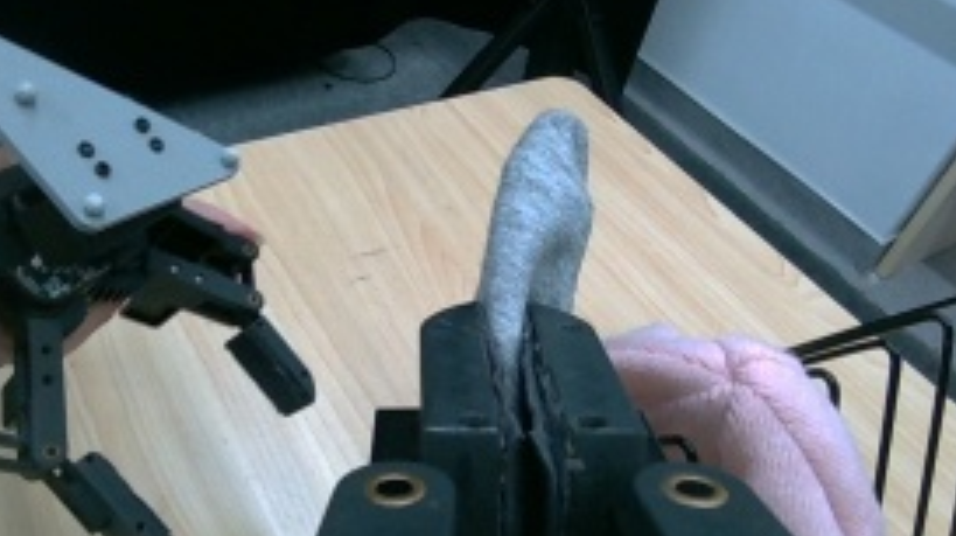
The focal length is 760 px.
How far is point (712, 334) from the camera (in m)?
0.50
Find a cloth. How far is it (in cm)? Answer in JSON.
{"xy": [723, 394], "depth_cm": 21.7}
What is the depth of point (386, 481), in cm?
7.3
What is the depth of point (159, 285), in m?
0.28
